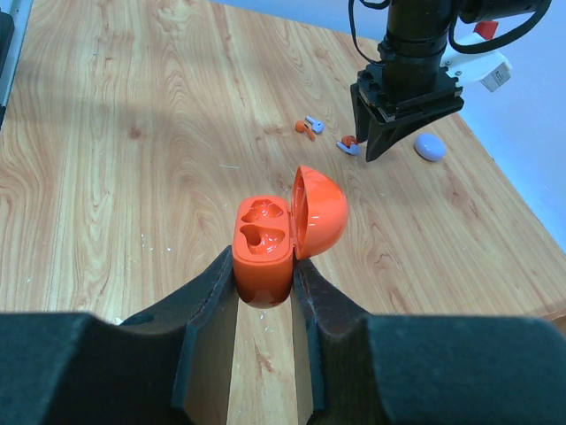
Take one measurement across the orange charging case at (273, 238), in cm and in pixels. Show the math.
Physical span ≈ 4.7 cm
Edge pixels: (236, 281), (327, 178)
Apparent span = √((327 - 236)² + (281 - 178)²) = 137 px
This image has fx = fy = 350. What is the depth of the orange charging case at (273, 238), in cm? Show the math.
Distance = focal length · physical span / apparent span = 350 · 4.7 / 137 = 12.0 cm
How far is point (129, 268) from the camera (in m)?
0.280
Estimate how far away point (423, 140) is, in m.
0.528
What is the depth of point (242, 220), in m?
0.131
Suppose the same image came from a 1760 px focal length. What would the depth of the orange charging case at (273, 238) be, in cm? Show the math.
Distance = focal length · physical span / apparent span = 1760 · 4.7 / 137 = 60.4 cm
